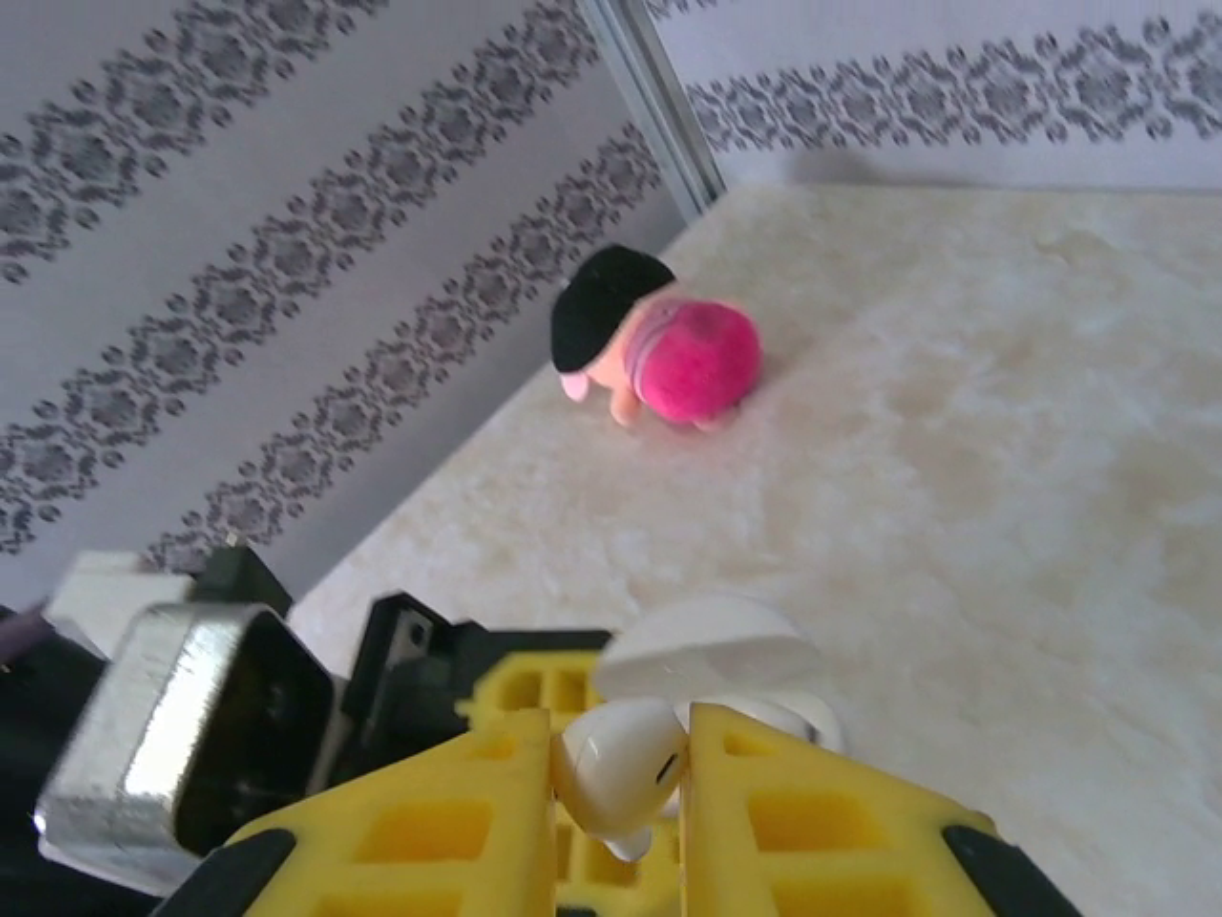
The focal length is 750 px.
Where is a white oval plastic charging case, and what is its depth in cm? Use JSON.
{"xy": [728, 650], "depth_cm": 14.2}
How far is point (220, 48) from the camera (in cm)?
54.1
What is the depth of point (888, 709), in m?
0.334
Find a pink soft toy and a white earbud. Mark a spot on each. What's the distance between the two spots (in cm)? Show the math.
Pink soft toy: pixel (669, 352), depth ≈ 50.3 cm
White earbud: pixel (621, 755), depth ≈ 8.2 cm
Gap in the image plane ≈ 11.0 cm
Depth gap = 50.3 - 8.2 = 42.1 cm
Distance = √(gap in the image plane² + depth gap²) = √(11.0² + 42.1²) = 43.5 cm
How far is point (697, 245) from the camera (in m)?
0.715
